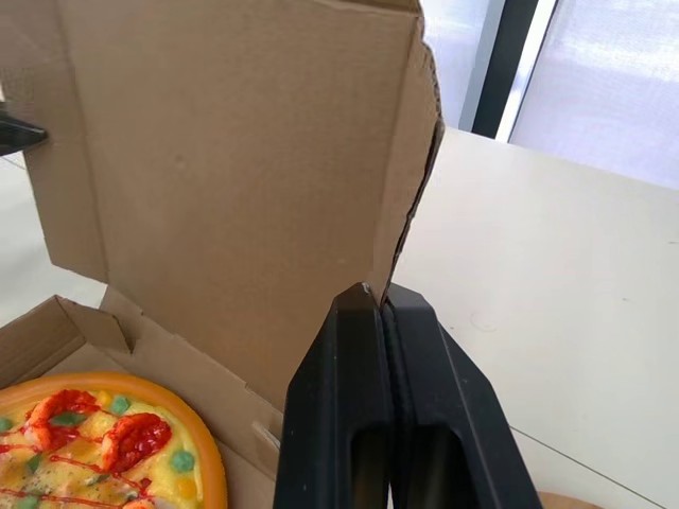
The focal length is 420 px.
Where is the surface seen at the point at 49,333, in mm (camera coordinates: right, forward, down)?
(-176, 246, 48)

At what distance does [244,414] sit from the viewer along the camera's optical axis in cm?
21.8

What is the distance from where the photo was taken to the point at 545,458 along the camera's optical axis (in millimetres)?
238

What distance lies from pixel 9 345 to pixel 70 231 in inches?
2.77

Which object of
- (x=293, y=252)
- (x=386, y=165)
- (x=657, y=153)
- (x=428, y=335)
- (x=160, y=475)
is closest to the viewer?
(x=428, y=335)

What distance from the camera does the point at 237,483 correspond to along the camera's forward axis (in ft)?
0.70

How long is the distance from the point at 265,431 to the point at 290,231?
0.10m

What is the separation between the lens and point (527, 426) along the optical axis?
252 millimetres

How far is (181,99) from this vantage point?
0.15 m

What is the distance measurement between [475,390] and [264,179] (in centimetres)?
10.5

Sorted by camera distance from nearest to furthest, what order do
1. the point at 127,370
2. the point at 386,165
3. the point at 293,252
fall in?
the point at 386,165 < the point at 293,252 < the point at 127,370

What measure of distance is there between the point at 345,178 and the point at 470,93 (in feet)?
2.24

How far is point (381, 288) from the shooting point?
0.09m

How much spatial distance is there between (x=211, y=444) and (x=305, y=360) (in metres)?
0.17

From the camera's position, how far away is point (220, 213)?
16.5 cm

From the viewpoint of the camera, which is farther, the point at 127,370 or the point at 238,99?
the point at 127,370

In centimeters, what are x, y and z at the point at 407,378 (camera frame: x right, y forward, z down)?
(1.0, 6.3, 1.9)

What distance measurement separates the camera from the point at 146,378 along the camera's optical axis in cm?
24.7

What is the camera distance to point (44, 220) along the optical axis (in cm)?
23.8

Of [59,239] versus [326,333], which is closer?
[326,333]

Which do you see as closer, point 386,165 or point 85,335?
point 386,165

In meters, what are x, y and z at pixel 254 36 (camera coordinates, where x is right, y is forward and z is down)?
(-0.026, 0.124, -0.066)

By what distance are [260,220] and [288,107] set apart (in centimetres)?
4.4
